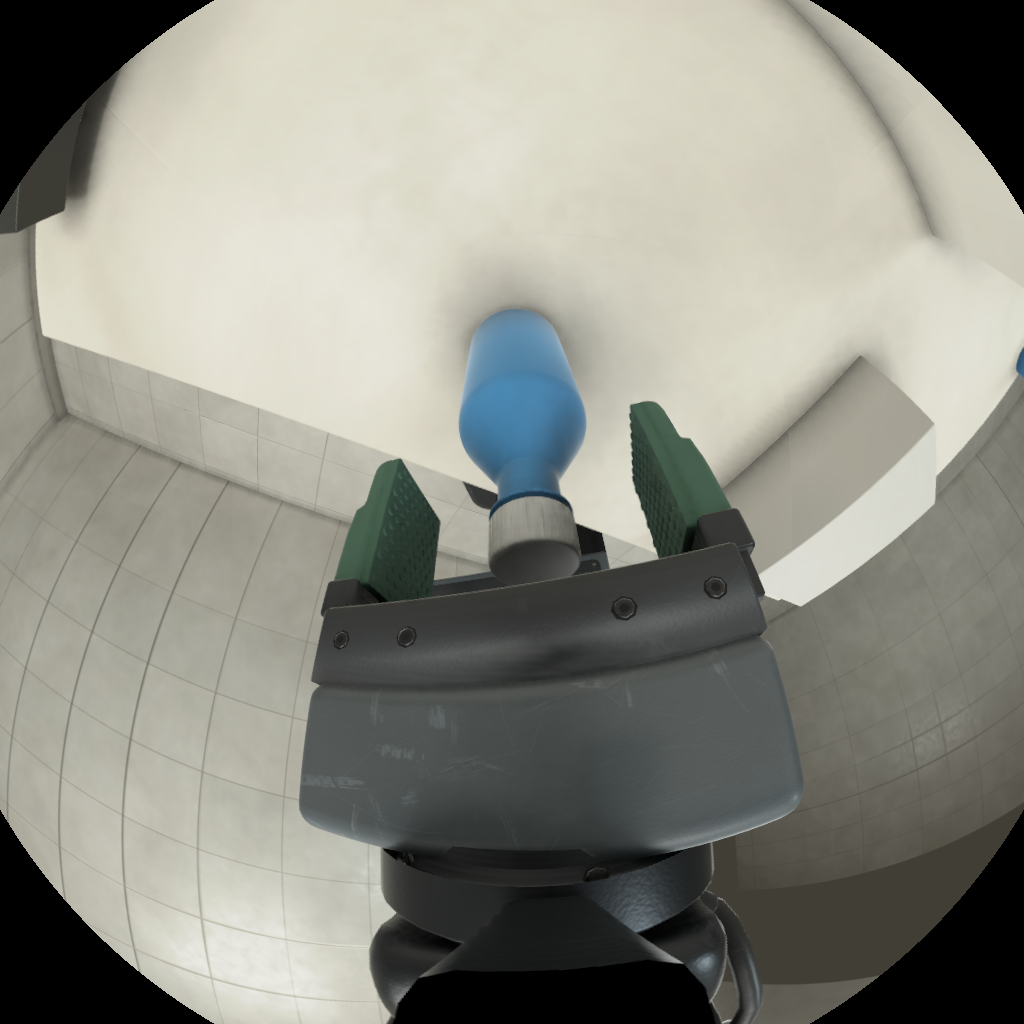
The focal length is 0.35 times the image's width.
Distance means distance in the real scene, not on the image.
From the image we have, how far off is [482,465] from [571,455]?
35mm

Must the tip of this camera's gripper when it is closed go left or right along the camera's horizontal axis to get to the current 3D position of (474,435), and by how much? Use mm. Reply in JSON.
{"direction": "left", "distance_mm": 19}

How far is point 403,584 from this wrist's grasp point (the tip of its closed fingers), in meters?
0.059

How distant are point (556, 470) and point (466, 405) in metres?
0.046

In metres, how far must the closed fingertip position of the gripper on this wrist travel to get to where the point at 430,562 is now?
0.049

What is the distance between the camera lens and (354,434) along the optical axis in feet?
0.837

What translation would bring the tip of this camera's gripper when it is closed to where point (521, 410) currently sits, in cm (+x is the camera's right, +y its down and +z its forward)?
(-0.1, -2.1, -0.5)

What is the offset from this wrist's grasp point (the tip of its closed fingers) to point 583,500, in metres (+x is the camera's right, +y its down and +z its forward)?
(0.061, 0.005, 0.191)

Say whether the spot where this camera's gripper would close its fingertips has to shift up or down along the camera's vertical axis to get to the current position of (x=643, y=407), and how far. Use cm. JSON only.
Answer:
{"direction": "up", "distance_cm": 1.7}

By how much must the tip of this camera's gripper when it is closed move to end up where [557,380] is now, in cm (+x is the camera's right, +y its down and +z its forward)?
(1.4, -3.5, 0.2)

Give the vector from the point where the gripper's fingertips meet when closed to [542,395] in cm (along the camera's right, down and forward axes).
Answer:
(0.7, -2.7, -0.3)

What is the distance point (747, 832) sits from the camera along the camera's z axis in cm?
200.6

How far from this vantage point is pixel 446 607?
0.231ft

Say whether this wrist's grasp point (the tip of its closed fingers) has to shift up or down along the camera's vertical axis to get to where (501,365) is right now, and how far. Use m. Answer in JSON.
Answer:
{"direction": "up", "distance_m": 0.043}

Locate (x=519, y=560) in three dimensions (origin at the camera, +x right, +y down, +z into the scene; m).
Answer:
(0.002, 0.014, 0.103)

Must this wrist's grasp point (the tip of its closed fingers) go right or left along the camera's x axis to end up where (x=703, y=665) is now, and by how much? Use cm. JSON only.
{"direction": "right", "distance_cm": 2.7}

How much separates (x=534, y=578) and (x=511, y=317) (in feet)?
0.468

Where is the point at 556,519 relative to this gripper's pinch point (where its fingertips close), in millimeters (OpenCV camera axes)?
(9, 18, -29)

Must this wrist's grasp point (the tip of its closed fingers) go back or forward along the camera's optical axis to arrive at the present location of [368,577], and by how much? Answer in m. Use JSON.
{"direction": "back", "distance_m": 0.039}

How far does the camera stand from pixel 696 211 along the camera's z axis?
0.135 m
